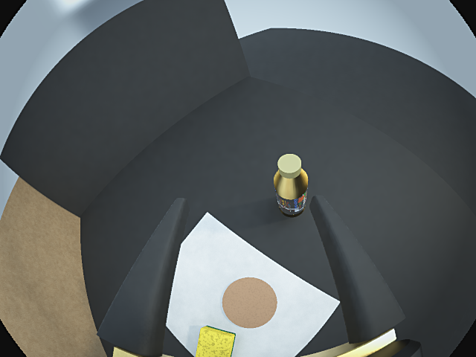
fingertips—the bottle distance? Round it.
13cm
What distance along the pointing axis separates the jaws from the surface at [207, 153]? Round it.
33cm
How big is the sideways gap from the hand to the coaster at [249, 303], and which way? Round it.
right by 1cm
Which direction, left or right, aligns the end effector with the sponge?
left
Looking down from my wrist, is the surface at [207, 153] off to my left? True or false?
true
Going 20cm along the direction the fingers point: short of the surface at [199, 255] still? True or false?
false
Q: lateral offset of the surface at [199, 255] from the end effector's fingertips. Round it.
left by 8cm
Is the surface at [218, 178] leftward or rightward of the gripper?
left
